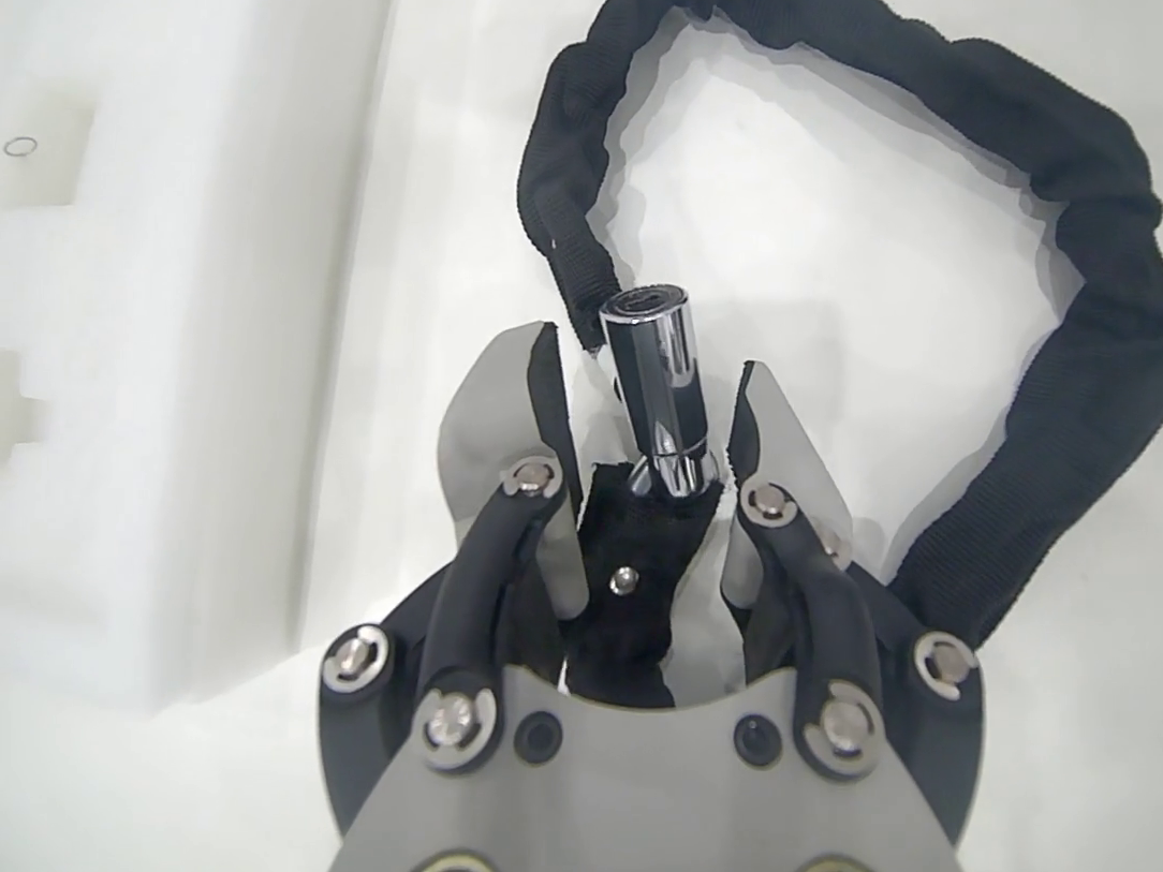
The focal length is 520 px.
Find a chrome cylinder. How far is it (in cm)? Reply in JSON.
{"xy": [646, 322], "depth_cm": 10.3}
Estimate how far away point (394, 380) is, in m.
0.157
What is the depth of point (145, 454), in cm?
11.8
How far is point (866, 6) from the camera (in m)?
0.123
